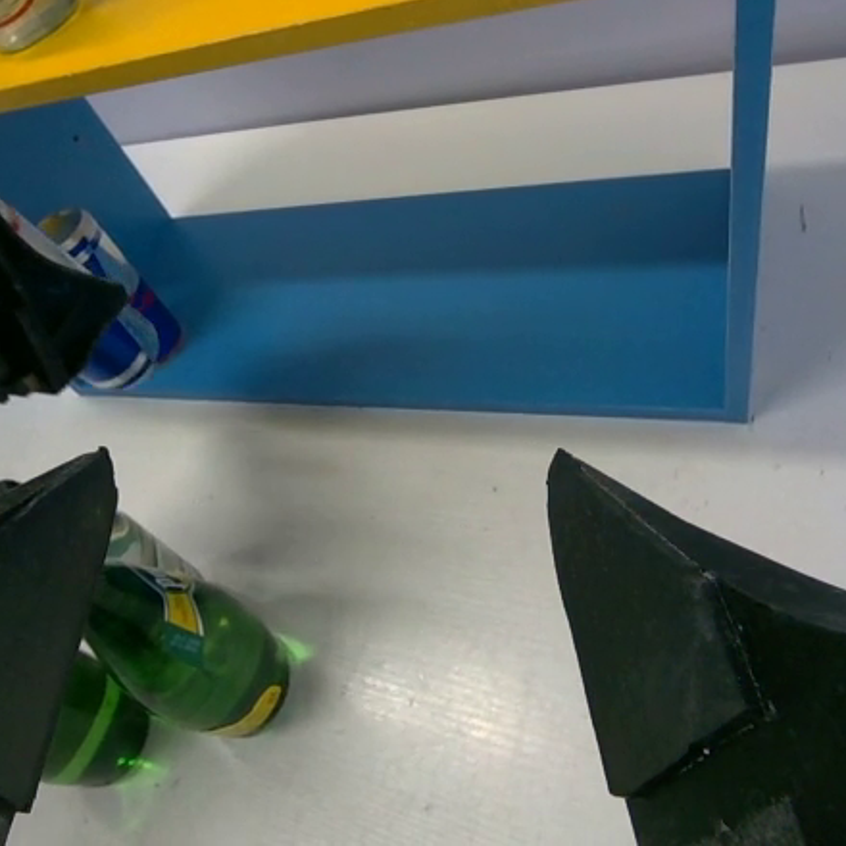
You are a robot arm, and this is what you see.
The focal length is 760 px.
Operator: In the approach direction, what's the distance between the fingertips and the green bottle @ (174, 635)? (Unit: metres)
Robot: ~0.049 metres
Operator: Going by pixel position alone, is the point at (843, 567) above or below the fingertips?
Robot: below
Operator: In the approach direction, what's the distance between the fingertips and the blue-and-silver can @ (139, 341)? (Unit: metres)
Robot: ~0.286 metres
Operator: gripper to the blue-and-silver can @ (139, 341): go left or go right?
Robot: left
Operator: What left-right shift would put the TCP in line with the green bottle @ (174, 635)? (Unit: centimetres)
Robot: 7.7 centimetres left
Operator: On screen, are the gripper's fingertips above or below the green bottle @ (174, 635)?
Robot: above
